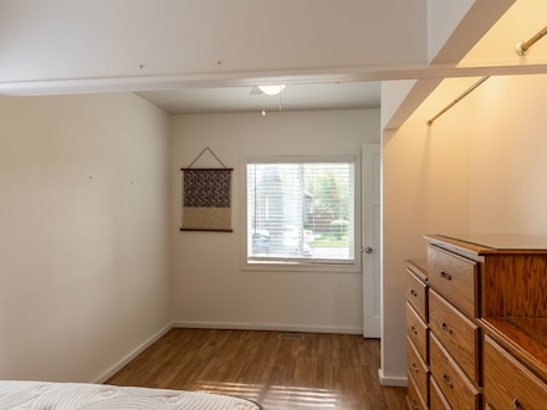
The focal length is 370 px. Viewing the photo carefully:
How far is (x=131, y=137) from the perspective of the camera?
140 inches

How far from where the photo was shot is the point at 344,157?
4.27 meters

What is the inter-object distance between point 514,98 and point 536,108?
0.28 m

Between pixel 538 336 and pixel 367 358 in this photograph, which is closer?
pixel 538 336

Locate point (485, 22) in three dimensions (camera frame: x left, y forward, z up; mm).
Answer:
(-667, 1176, 573)

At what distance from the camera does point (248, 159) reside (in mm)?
4402

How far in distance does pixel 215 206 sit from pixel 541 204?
327 cm

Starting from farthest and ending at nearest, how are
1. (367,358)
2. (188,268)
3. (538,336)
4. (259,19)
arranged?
(188,268), (367,358), (259,19), (538,336)

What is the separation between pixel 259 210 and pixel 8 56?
2.96m

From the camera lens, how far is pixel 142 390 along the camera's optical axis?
1.45m

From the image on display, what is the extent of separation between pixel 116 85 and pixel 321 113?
286 centimetres

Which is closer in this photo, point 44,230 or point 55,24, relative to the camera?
point 55,24

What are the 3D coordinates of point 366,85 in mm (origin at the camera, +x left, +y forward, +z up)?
(-853, 3417, 1105)

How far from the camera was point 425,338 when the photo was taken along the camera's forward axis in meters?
2.12

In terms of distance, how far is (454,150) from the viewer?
293cm

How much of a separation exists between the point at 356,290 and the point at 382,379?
1.31 meters

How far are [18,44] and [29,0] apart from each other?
8.7 inches

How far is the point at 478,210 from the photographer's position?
9.06ft

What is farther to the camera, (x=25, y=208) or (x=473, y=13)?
(x=25, y=208)

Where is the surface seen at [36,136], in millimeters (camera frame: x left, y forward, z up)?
(1556, 2396, 452)

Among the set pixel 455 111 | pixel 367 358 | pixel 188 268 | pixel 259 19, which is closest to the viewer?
pixel 259 19

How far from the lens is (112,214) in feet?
10.6

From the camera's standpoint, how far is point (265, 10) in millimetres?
1686
